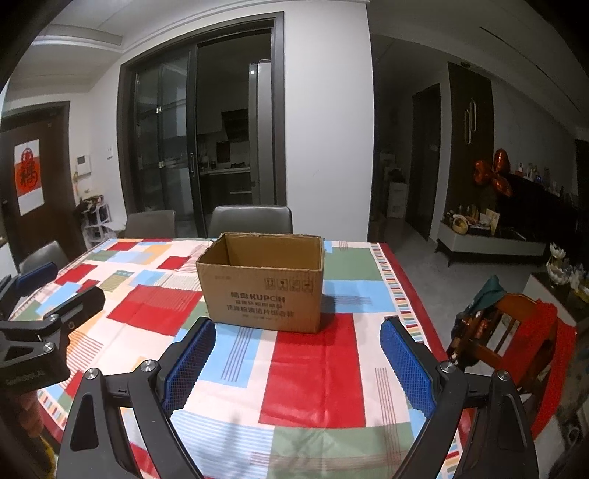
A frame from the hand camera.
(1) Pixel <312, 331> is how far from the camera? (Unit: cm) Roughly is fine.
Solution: Looking through the camera, pixel <312, 331> is about 43 centimeters away.
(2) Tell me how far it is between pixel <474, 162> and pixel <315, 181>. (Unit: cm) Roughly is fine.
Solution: The distance from pixel <474, 162> to pixel <315, 181> is 197 centimeters.
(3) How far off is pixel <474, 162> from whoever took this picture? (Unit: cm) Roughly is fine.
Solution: Looking through the camera, pixel <474, 162> is about 182 centimeters away.
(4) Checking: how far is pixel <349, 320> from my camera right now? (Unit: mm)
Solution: Pixel <349, 320> appears at a camera distance of 466 millimeters.
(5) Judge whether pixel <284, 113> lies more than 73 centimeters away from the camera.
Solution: Yes
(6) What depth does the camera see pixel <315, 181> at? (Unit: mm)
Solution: The camera sees pixel <315, 181> at a depth of 1497 millimeters.
